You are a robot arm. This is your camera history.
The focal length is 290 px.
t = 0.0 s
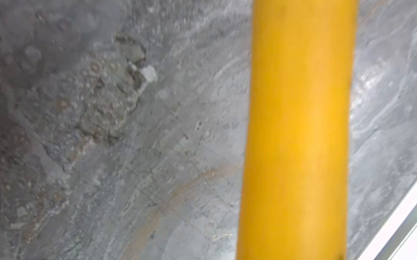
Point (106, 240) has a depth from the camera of 16 centimeters.
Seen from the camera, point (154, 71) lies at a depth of 14 centimeters.
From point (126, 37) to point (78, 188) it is 7 centimeters.
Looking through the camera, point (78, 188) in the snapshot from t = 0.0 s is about 15 centimeters away.
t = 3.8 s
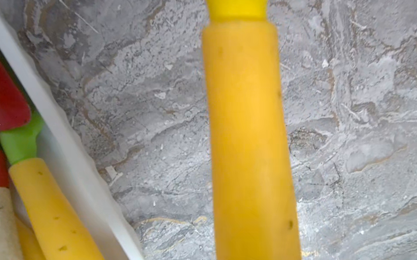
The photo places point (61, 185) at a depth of 20 centimeters.
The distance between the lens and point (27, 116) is 19 centimeters.
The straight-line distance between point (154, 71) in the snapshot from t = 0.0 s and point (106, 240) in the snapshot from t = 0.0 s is 8 centimeters.
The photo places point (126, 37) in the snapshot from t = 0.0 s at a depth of 14 centimeters.
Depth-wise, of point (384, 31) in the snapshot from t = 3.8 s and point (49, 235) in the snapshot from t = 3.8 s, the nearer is point (49, 235) in the snapshot from t = 3.8 s.
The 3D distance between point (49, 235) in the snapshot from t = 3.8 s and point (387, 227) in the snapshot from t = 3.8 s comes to 26 centimeters.
